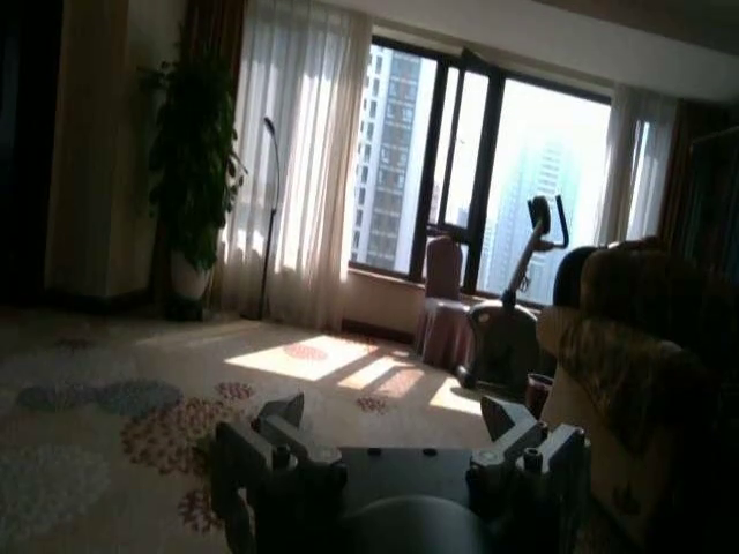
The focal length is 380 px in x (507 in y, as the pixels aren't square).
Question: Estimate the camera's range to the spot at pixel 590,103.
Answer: 4.073 m.

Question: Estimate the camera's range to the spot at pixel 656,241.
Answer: 2.180 m.

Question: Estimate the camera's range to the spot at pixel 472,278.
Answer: 4.105 m.

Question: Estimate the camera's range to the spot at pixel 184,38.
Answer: 3.495 m.

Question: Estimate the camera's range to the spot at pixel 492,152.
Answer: 4.028 m.

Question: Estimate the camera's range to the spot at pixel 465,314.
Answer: 3.193 m.

